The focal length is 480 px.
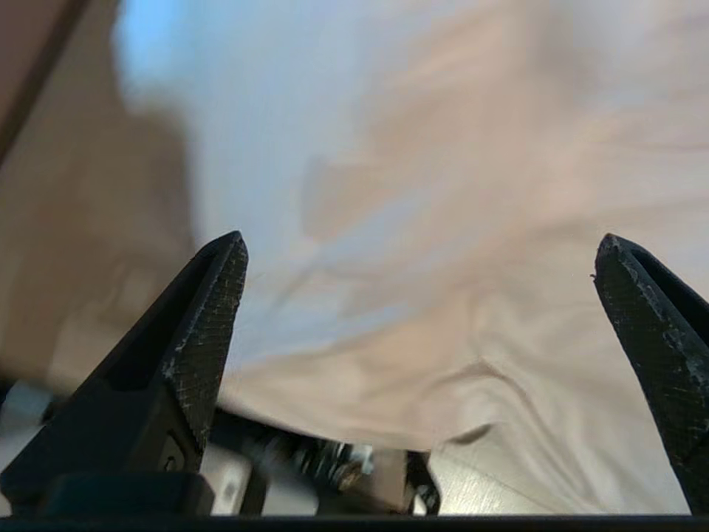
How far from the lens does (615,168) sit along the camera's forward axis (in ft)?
1.148

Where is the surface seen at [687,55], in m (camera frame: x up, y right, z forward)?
(0.142, 0.225, 0.304)

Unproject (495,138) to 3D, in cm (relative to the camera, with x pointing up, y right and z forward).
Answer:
(10.3, 11.4, 37.9)

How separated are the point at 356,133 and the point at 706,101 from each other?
258 mm

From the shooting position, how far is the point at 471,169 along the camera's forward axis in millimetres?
385

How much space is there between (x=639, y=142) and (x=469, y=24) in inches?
6.64

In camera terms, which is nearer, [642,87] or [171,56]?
[642,87]

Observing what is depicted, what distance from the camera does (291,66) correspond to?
0.431 meters

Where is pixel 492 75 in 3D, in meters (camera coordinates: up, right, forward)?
(0.156, 0.114, 0.383)

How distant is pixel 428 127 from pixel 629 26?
0.544ft

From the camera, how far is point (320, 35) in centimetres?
42.3

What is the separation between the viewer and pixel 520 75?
1.237ft

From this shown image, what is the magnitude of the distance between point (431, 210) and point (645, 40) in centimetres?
20.0

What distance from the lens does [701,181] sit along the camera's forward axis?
1.059ft

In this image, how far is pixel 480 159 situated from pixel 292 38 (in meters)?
0.202

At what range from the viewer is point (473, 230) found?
1.285 ft

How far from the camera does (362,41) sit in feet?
1.355

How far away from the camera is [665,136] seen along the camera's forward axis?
1.110 ft

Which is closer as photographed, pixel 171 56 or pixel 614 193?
pixel 614 193

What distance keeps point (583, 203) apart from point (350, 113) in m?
0.207
